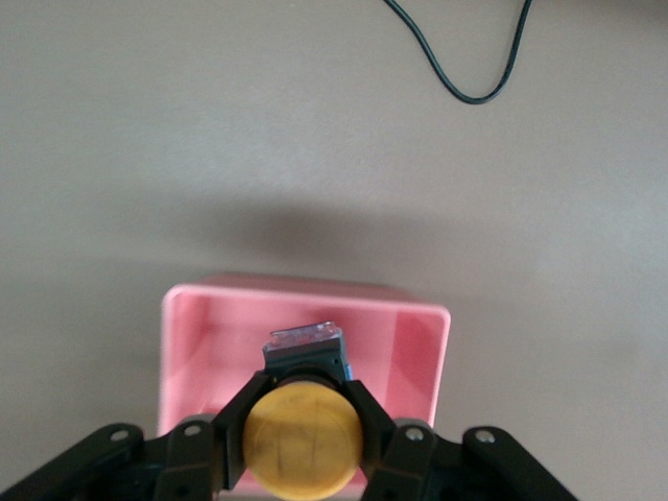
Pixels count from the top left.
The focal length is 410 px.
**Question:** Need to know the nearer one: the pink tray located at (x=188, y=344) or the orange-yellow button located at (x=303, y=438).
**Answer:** the orange-yellow button

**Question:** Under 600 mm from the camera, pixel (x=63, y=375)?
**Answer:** yes

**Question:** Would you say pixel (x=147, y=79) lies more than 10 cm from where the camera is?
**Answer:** yes

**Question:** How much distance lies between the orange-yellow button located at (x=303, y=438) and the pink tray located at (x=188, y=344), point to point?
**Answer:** 11.6 cm

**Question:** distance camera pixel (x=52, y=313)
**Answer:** 25.3 cm

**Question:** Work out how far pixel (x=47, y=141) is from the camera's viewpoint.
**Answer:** 23.9 cm

